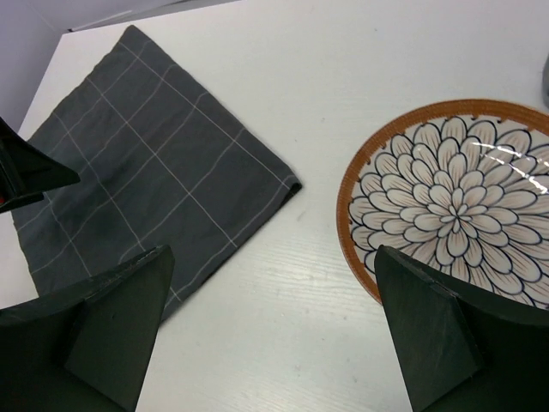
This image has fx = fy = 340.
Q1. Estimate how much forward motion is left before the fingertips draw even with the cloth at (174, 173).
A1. 241 millimeters

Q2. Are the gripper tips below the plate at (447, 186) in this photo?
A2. yes

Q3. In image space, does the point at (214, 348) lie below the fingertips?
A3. yes

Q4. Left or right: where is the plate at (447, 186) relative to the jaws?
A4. right

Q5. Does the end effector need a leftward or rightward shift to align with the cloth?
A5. left

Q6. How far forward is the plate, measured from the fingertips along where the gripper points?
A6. 131 millimeters

